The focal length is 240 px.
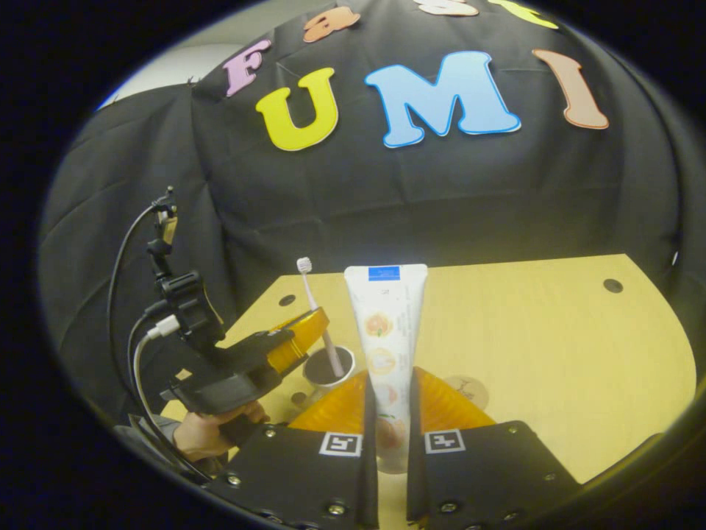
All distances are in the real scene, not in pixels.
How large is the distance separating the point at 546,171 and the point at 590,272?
31.2 cm

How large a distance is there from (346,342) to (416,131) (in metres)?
0.610

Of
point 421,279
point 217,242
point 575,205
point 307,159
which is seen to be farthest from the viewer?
point 217,242

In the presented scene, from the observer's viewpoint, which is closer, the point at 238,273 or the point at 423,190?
the point at 423,190

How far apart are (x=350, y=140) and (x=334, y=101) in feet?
0.567

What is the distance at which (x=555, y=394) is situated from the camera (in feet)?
0.612

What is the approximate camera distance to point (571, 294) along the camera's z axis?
0.337 meters

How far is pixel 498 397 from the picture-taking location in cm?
23.3

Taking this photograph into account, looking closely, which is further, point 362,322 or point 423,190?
point 423,190

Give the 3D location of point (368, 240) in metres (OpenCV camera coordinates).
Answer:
(0.050, -0.090, 0.759)

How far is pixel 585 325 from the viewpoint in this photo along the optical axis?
0.256 metres

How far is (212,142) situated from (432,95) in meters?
0.968

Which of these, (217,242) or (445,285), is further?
(217,242)

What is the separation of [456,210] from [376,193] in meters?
0.236

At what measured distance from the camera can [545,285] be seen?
1.308 feet

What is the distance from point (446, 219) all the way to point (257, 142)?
29.80 inches

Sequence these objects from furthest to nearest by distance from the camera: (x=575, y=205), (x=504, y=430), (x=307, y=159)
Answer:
(x=307, y=159)
(x=575, y=205)
(x=504, y=430)

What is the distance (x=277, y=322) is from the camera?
0.607 m

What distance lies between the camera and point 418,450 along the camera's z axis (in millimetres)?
54

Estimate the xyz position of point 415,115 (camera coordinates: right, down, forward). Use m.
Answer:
(0.144, -0.454, 0.496)

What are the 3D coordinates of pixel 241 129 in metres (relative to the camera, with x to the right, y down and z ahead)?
(-0.485, -0.623, 0.741)

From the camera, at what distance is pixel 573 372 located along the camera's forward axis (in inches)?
7.82

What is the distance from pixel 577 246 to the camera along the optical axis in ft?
1.419
